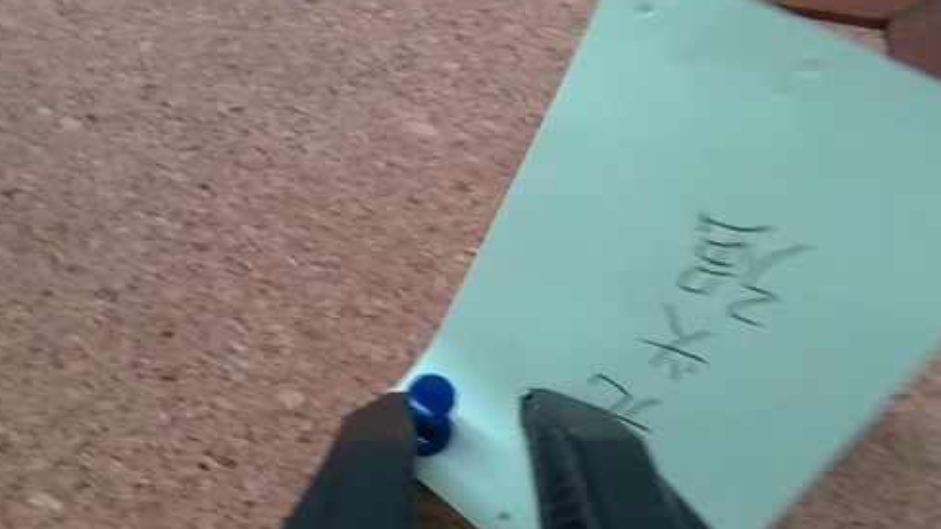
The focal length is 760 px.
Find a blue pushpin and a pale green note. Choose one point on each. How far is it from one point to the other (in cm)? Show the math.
Blue pushpin: at (430, 395), depth: about 9.9 cm
Pale green note: at (755, 214), depth: about 8.4 cm
Gap across the image: about 4.1 cm
Depth gap = 9.9 - 8.4 = 1.5 cm
Total distance = sqrt(gap across the image^2 + depth gap^2) = sqrt(4.1^2 + 1.5^2) = 4.4 cm
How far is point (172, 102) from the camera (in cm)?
14.6
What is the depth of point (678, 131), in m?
0.086
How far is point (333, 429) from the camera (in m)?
0.108
